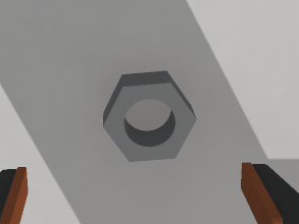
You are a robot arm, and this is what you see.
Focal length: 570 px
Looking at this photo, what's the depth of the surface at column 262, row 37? 28.2 cm
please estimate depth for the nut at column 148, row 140 28.4 cm
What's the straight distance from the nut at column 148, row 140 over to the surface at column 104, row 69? 4.1 cm
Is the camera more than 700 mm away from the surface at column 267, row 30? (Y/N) N
